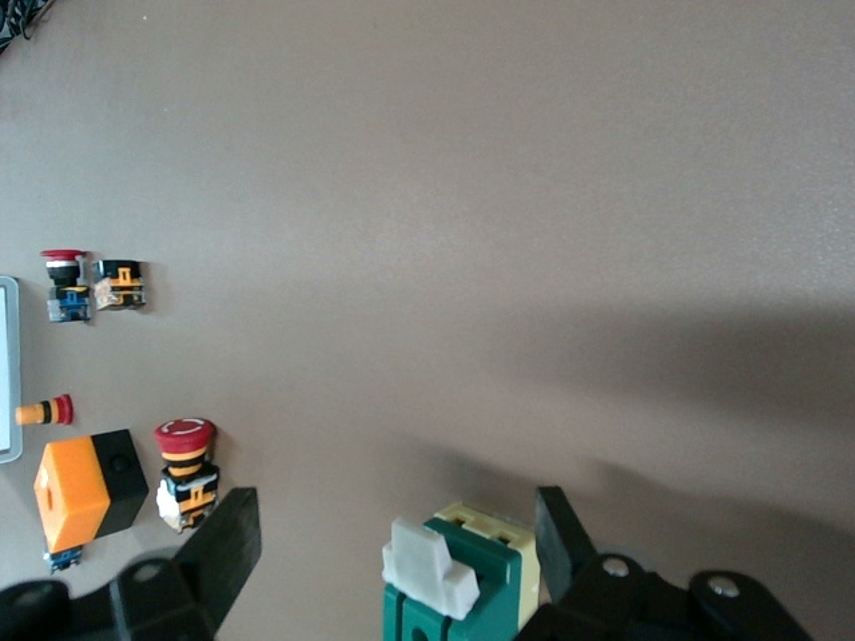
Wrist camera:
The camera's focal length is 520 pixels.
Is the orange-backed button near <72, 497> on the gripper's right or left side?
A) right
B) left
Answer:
B
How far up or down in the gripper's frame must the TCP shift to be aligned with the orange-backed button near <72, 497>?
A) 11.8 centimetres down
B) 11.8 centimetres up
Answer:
A
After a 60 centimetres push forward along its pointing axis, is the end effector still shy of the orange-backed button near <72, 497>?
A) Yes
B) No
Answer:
B
